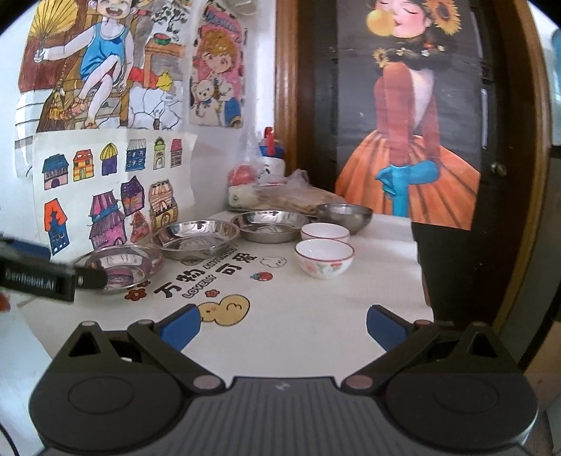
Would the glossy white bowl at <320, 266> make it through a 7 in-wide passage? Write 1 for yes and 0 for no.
1
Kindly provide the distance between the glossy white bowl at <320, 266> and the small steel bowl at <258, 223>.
10.4 in
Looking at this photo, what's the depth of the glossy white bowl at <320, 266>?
13.5 in
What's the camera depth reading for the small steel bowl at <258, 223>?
22.6 in
